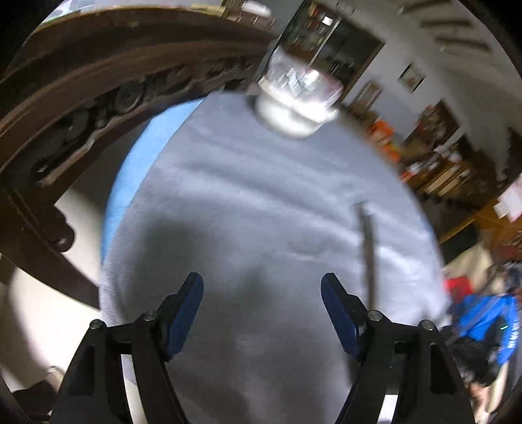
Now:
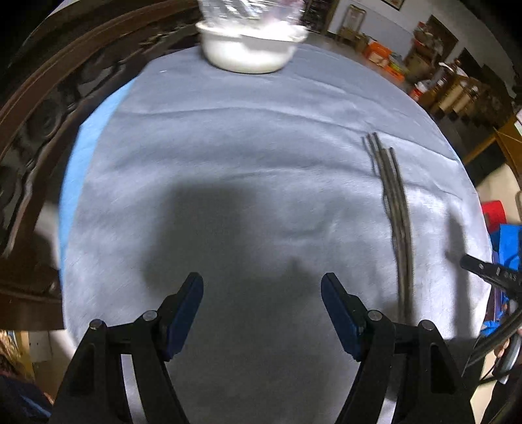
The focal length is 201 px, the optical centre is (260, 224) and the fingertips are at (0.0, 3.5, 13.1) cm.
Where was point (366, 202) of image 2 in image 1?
[348, 246]
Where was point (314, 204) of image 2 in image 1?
[315, 237]
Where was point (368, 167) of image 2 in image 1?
[353, 223]
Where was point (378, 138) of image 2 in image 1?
[365, 206]
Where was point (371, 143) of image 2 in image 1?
[358, 208]
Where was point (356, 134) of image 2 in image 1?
[348, 200]
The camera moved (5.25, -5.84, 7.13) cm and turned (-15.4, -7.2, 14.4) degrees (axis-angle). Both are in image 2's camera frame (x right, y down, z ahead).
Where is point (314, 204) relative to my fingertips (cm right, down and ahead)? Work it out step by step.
Same point in image 1: (315, 237)
Lens distortion: small
Corrected for the turn = (315, 237) rotated by (15.4, 7.2, -14.4) degrees = (340, 164)
Parallax in y = 164 - 204 = -40 px
Pixels from centre = 164 - 224 = -60 px
Depth = (focal length × move down - pixels from centre × move ahead) / parallax = (201 × (-5.84) - (-60) × 7.13) / (-40) = (-1173.84 - (-427.8)) / (-40) = -746.04 / (-40) = 18.7 cm
Right of the camera ≈ 5.2 cm
Down from the camera ≈ -1.9 cm
Offset = (right, down, depth) - fingertips = (5.2, -1.9, 18.7) - (0.0, 3.5, 13.1) = (5.2, -5.4, 5.6) cm
Would the fingertips close on that exact spot? no
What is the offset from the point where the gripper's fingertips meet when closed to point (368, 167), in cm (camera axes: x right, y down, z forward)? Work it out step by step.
Same point in image 1: (353, 223)
Lens distortion: too large to triangulate
Depth ≈ 22.3 cm
Right of the camera ≈ 13.9 cm
Down from the camera ≈ -7.3 cm
Offset = (right, down, depth) - fingertips = (13.9, -7.3, 22.3) - (0.0, 3.5, 13.1) = (13.9, -10.8, 9.2) cm
Would the fingertips close on that exact spot? no
